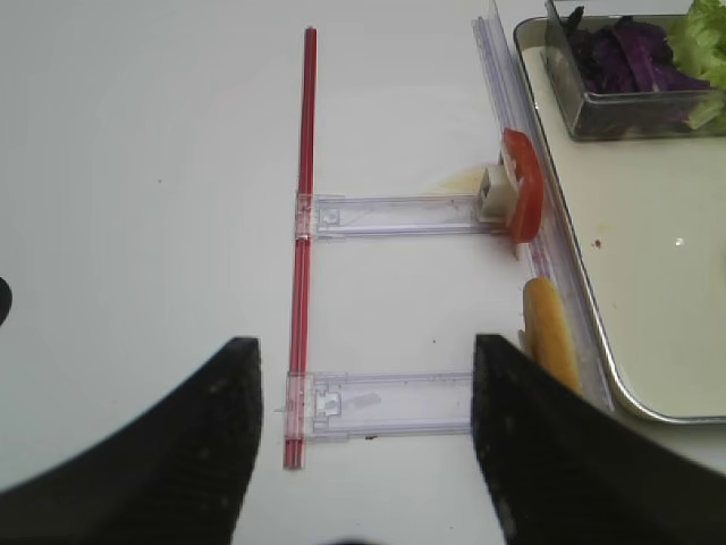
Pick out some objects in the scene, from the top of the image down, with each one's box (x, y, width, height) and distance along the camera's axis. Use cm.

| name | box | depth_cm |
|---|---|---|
| clear plastic container | [544, 0, 182, 141] | 42.9 |
| purple cabbage | [564, 7, 146, 87] | 45.1 |
| beige tray | [515, 19, 211, 405] | 40.7 |
| red stick | [284, 27, 32, 442] | 31.7 |
| red tomato slice | [503, 128, 41, 116] | 35.9 |

